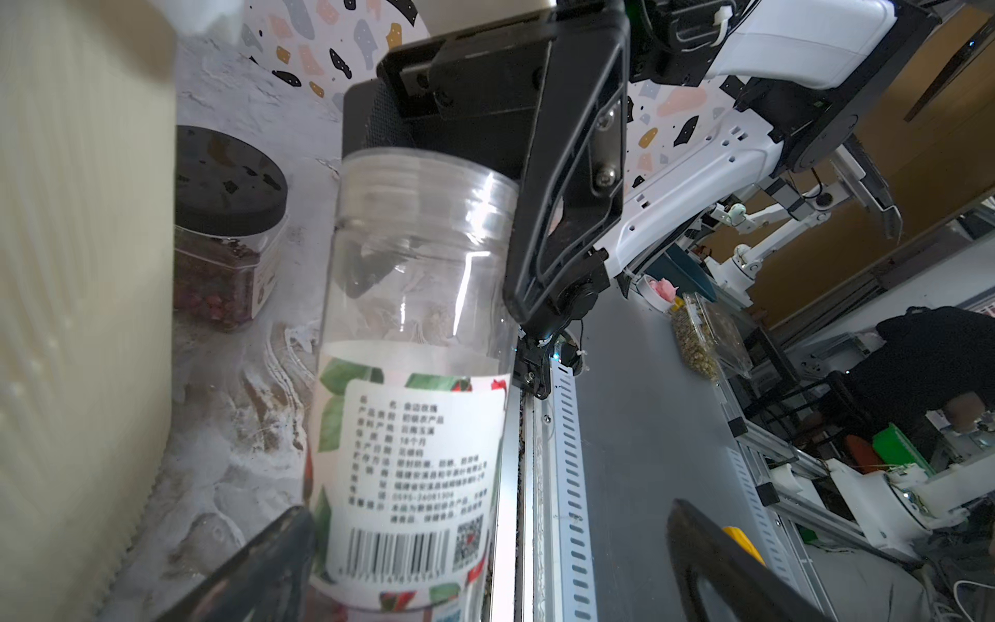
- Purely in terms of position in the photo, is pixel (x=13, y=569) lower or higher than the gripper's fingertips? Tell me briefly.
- In the photo, pixel (x=13, y=569) appears lower than the gripper's fingertips.
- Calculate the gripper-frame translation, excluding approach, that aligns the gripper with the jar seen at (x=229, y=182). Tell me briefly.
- Roughly 174 mm left and 62 mm up.
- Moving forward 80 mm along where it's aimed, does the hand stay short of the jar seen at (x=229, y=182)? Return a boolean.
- true
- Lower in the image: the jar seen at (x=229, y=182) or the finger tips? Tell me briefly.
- In the image, the finger tips appear lower than the jar seen at (x=229, y=182).
